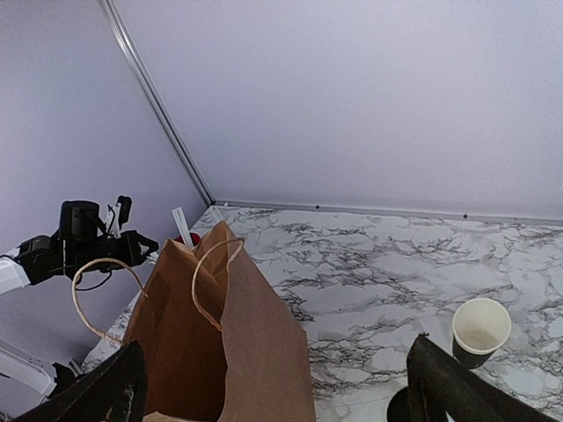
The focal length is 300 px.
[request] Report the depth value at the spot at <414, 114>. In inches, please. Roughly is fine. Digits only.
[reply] 22
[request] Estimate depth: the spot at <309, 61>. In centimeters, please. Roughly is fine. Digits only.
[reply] 60
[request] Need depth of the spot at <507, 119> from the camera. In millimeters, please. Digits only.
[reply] 452
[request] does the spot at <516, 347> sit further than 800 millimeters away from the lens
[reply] no
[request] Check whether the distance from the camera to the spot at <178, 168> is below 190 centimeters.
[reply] yes
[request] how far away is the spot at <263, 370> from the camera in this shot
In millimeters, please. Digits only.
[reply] 284
